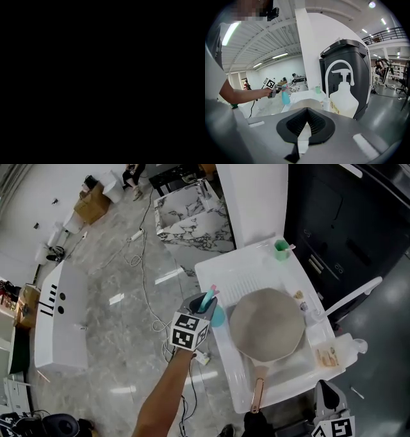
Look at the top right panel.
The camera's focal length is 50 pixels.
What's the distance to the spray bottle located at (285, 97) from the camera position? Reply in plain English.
Roughly 0.443m.

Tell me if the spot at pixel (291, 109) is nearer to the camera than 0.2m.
no

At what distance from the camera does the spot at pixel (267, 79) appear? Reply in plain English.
Approximately 0.305m.

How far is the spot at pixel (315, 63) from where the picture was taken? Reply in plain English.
The spot at pixel (315, 63) sits about 0.715m away.

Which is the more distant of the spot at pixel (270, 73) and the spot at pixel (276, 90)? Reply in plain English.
That's the spot at pixel (270, 73).

